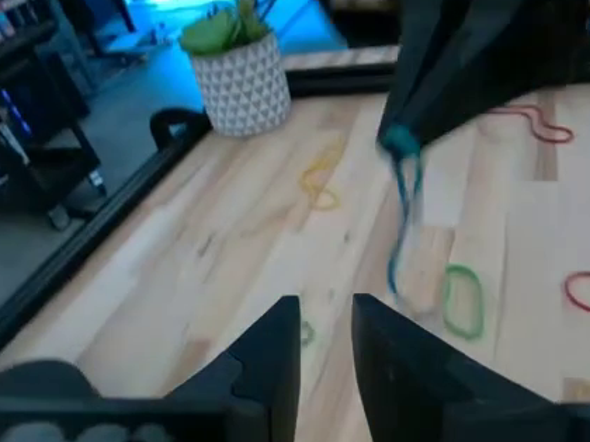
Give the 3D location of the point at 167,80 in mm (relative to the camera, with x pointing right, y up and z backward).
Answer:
(-999, 1101, -3585)

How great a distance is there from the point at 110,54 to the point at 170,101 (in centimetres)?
131.9

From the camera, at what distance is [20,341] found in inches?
17.81

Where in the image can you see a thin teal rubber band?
(408, 201)

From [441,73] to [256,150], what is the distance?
1.637 ft

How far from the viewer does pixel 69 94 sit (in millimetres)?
3223

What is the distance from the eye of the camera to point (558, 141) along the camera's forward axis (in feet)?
1.684

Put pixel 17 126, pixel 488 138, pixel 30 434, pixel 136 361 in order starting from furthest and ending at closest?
pixel 17 126 → pixel 488 138 → pixel 136 361 → pixel 30 434

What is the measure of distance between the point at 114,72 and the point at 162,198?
386.7cm

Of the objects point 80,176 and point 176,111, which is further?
point 80,176

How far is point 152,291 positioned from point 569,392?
37.4 cm

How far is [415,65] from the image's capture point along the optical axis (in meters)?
0.175

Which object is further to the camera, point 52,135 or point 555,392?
point 52,135

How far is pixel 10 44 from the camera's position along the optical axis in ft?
5.885

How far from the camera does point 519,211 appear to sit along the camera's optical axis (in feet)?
1.446

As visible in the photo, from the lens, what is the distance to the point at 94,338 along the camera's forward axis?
1.418ft

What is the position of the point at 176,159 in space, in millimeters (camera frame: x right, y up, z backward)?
(-177, 92, -679)

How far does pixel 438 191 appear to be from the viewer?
1.613ft
